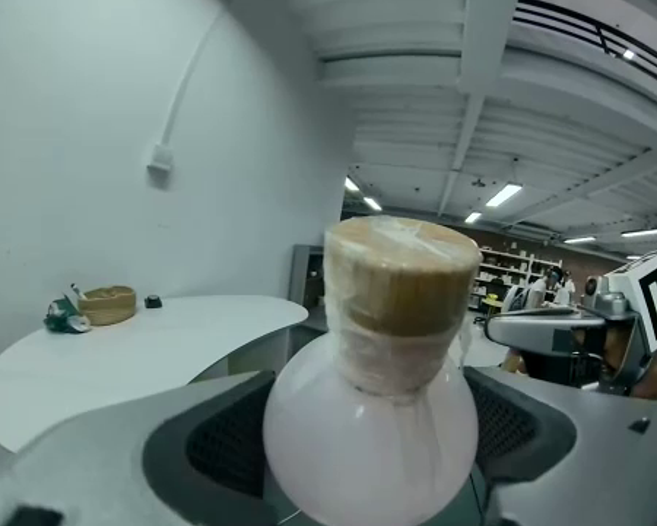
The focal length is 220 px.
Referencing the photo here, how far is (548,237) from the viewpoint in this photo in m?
3.789

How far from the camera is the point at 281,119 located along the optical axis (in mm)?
1370

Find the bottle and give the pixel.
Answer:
(368, 434)

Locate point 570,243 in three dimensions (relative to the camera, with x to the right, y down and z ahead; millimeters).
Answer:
(5986, -530, 3544)

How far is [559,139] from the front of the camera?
1362mm

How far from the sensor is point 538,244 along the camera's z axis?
394.0 centimetres

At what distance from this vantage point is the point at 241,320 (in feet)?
2.845

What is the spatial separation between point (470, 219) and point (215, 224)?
4.958 metres

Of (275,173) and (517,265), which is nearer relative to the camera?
(275,173)

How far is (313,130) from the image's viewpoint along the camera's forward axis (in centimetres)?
173.7

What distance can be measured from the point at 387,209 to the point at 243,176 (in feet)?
14.103

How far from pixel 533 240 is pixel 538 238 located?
0.123 m

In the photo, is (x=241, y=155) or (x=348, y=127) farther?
(x=348, y=127)

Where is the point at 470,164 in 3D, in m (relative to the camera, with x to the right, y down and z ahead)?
(2.081, -1.513, 2.706)

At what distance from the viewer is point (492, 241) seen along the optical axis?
14.462 ft

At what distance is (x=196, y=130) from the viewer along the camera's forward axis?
2.931 ft

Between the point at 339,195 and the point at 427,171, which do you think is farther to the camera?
the point at 427,171

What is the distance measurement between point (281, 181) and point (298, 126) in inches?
18.69
